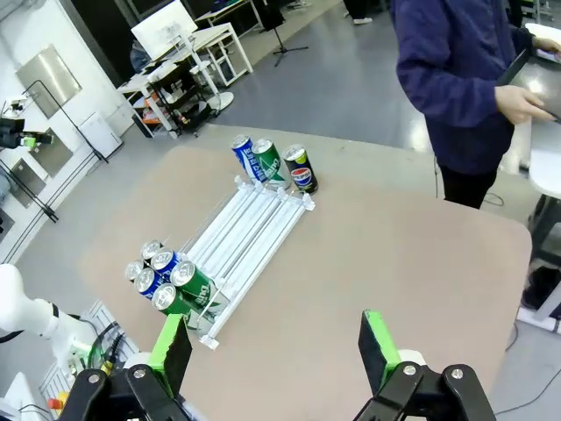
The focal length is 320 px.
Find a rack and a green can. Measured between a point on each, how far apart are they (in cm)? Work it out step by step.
Rack: pixel (232, 249), depth ≈ 71.4 cm
Green can: pixel (264, 149), depth ≈ 69.4 cm
Difference in the image plane ≈ 23.4 cm
Depth difference = 71.4 - 69.4 = 2.0 cm
Straight-line distance = sqrt(difference in the image plane^2 + depth difference^2) = sqrt(23.4^2 + 2.0^2) = 23.5 cm
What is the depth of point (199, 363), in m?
0.569
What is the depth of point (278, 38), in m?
3.840
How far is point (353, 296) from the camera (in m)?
0.547
